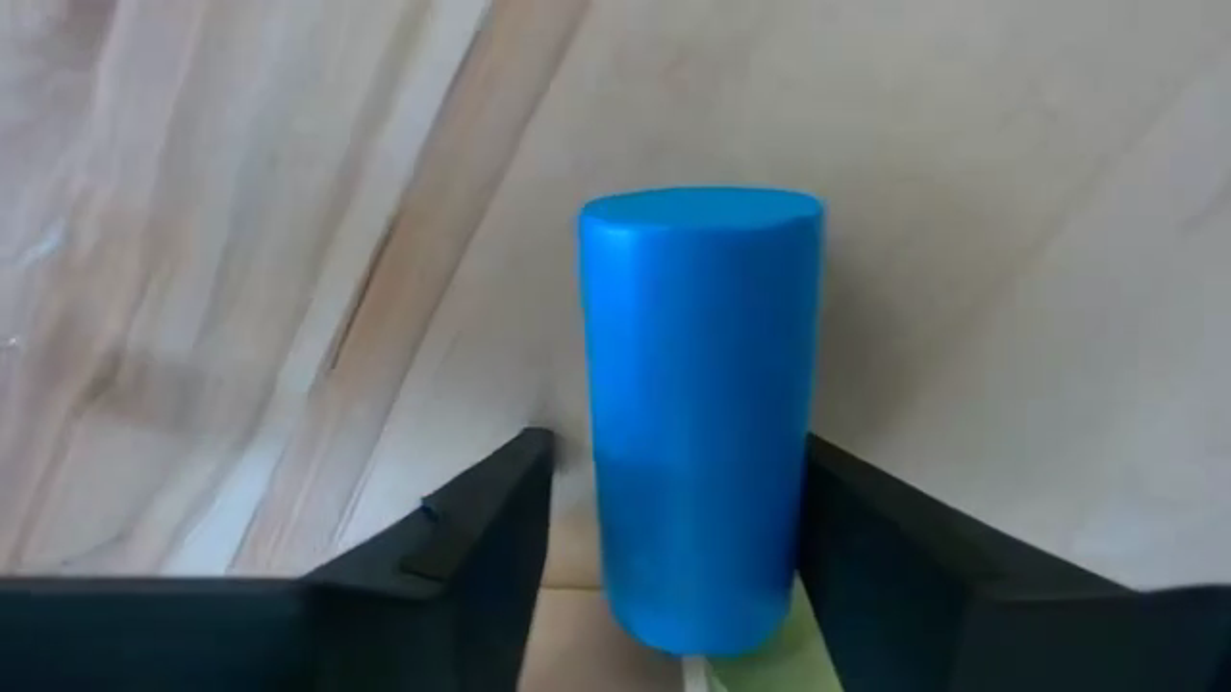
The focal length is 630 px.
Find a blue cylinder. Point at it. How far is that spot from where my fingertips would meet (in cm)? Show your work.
Where the fingertips would meet: pixel (678, 460), depth ≈ 11.0 cm
Blue cylinder: pixel (703, 416), depth ≈ 7.6 cm
Ahead = object depth - fingertip depth = 7.6 - 11.0 = -3.4 cm
Right of the fingertips ≈ 0.0 cm
Down from the fingertips ≈ -1.1 cm
Distance = √(ahead² + right² + down²) = √((-3.4)² + 0.0² + (-1.1)²) = 3.6 cm
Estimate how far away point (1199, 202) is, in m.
0.092
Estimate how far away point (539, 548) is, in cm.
9.4
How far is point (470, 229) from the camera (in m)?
0.098
